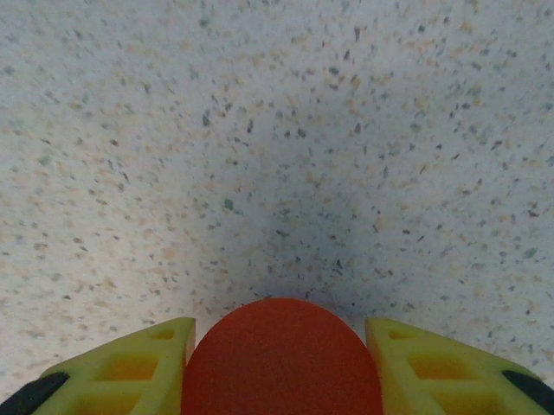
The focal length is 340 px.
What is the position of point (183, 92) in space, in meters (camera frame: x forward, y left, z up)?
(0.121, 0.034, 0.043)

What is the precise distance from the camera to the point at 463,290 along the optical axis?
107 millimetres

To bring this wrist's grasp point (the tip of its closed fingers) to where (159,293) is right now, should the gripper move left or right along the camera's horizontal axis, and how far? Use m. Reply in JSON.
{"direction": "left", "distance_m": 0.042}

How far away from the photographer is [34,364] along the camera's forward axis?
0.388 feet

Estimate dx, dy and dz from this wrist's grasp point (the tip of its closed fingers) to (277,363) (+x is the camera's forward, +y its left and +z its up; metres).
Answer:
(-0.013, 0.002, -0.002)

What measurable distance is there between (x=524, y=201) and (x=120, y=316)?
14.0 centimetres

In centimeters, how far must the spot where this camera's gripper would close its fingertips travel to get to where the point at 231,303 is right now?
2.7

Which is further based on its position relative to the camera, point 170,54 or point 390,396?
point 170,54

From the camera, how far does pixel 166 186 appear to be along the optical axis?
0.12 m

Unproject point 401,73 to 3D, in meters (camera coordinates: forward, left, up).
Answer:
(0.115, -0.042, 0.047)

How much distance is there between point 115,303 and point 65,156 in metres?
0.06

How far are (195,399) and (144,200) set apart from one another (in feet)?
0.23

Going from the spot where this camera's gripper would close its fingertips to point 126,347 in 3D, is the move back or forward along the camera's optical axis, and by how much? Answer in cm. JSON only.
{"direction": "back", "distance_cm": 2.0}

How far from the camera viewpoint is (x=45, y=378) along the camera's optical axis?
62 mm

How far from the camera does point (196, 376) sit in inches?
3.11

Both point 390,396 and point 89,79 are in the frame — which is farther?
point 89,79

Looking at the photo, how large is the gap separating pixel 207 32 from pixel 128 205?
6.9cm

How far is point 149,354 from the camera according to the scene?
0.233 ft

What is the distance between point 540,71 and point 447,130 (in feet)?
0.12

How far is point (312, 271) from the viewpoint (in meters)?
0.11

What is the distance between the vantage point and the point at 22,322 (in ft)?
0.39

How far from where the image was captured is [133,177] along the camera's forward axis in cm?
12.1

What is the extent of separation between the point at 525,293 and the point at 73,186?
157 millimetres

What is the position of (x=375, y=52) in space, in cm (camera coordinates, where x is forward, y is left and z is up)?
(11.6, -3.3, 5.5)
